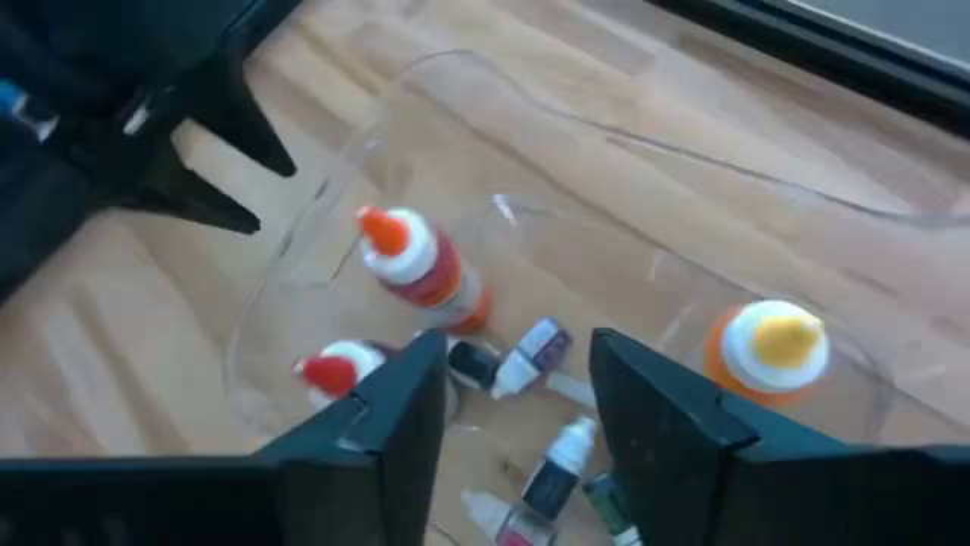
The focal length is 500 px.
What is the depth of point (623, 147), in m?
0.293
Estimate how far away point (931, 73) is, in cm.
25.1
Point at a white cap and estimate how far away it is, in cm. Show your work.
Pixel: (570, 449)
Edge pixels: (561, 468), (586, 417)
Apparent size = sqrt((586 - 561)^2 + (468 - 417)^2) = 57 px
Actual size: about 2.7 cm
Distance = focal length * actual size / apparent size = 500 * 2.7 / 57 = 23.7 cm
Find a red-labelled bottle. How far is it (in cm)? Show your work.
Pixel: (413, 258)
Edge pixels: (395, 293), (449, 239)
Apparent size = sqrt((449 - 395)^2 + (293 - 239)^2) = 76 px
Actual size: about 3.2 cm
Distance = focal length * actual size / apparent size = 500 * 3.2 / 76 = 21.1 cm
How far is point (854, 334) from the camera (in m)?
0.232
